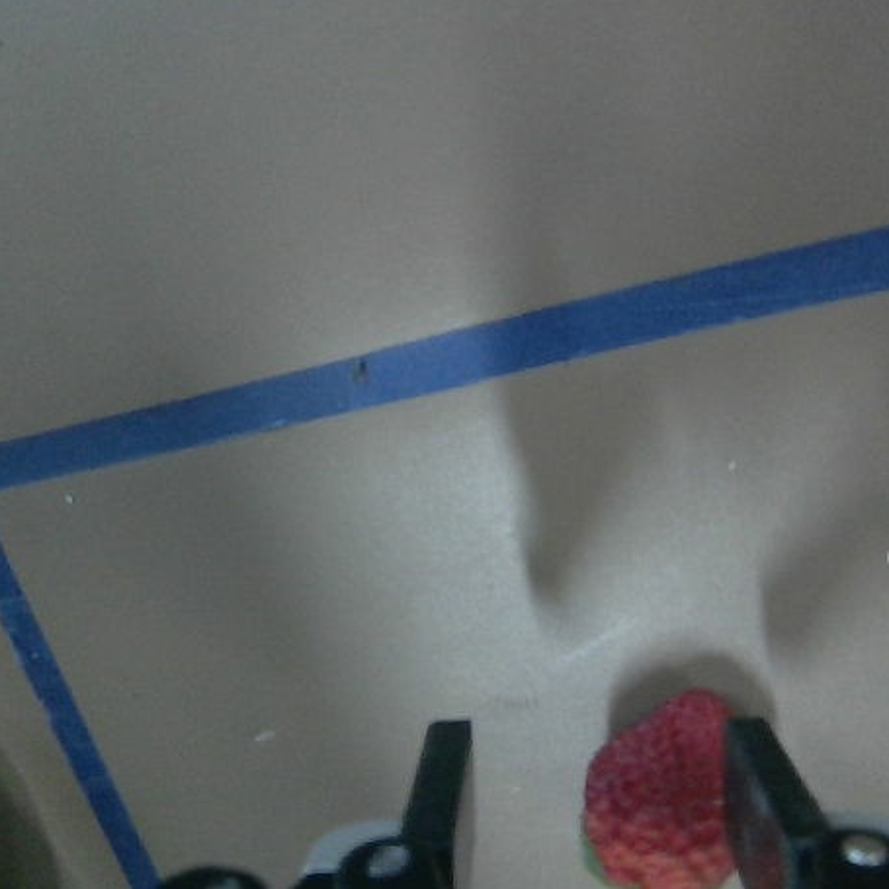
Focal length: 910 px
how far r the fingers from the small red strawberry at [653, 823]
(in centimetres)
1.3 centimetres
